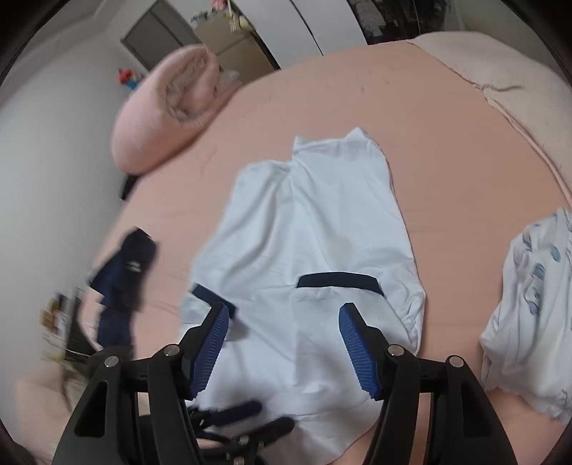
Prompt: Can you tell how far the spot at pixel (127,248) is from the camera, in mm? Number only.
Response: 393

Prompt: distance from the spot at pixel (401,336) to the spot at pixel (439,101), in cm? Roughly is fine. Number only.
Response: 46

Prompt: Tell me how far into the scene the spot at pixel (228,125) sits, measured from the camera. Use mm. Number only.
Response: 678

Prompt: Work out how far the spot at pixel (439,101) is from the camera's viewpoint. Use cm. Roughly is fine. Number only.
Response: 29

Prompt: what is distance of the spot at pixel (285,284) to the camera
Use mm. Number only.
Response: 251

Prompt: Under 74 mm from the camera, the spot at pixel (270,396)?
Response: nope

